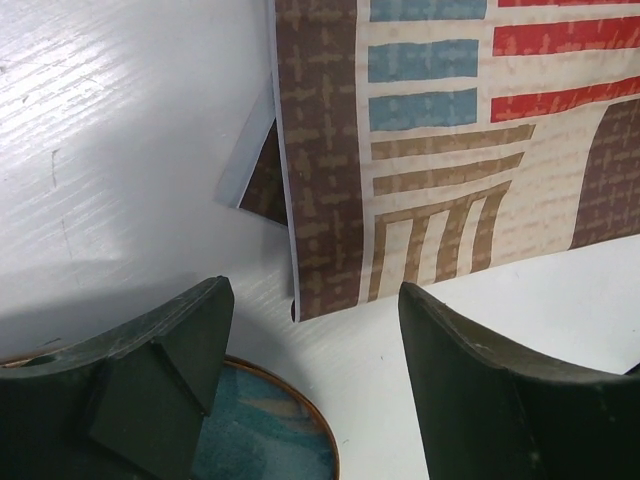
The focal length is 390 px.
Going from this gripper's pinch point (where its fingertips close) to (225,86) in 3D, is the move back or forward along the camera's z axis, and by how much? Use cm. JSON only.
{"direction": "back", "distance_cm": 2.0}

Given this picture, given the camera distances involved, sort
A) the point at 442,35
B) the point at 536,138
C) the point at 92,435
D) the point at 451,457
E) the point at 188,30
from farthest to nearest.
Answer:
the point at 536,138 > the point at 442,35 > the point at 188,30 > the point at 451,457 > the point at 92,435

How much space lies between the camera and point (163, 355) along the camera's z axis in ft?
0.310

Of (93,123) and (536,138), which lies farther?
(536,138)

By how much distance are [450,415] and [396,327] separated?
116mm

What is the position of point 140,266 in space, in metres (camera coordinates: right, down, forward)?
(-0.065, 0.008, 0.147)

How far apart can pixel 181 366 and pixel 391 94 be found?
0.117 m

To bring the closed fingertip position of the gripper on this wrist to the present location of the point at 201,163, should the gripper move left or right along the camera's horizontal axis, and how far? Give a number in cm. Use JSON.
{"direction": "left", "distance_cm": 3.6}

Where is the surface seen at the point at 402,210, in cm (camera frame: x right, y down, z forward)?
(3.7, -1.5, 17.1)

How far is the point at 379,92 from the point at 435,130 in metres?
0.030

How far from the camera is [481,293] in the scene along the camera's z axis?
0.213 m

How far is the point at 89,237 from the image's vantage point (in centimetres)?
13.8

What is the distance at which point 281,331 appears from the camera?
18.1 centimetres

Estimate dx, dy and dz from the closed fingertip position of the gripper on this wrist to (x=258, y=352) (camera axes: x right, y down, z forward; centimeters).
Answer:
(-2.2, 3.3, 3.3)

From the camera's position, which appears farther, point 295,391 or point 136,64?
point 295,391

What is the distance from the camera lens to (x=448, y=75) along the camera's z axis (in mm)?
151

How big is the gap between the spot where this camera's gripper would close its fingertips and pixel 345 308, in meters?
0.041

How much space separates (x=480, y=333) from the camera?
0.305 feet

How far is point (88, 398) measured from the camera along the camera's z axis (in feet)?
0.214

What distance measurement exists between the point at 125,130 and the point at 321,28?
0.236 ft

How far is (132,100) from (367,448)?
8.96 inches

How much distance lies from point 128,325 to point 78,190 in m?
0.058

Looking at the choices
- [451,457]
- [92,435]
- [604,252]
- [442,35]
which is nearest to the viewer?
[92,435]

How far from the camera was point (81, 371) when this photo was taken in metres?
0.064

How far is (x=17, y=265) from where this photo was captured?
0.439 ft

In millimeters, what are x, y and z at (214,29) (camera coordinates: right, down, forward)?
(-32, -67, 122)

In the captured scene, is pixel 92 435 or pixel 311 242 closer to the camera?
pixel 92 435
